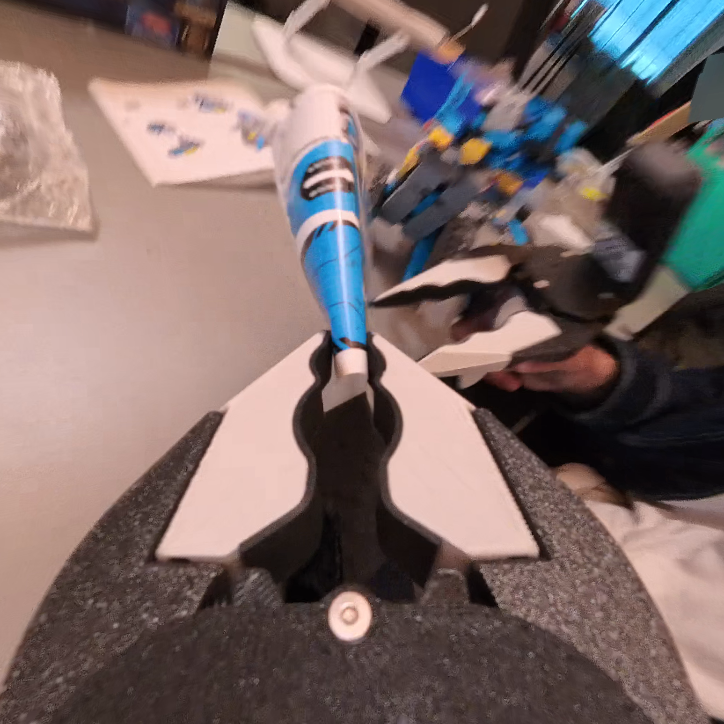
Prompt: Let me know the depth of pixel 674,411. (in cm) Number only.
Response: 38.6

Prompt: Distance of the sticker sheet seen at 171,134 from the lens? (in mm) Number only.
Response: 356

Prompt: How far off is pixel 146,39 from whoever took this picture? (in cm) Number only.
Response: 42.9

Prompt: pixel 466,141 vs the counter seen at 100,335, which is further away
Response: pixel 466,141

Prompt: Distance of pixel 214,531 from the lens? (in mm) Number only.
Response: 65

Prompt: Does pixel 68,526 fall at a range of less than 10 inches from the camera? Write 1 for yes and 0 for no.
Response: 1

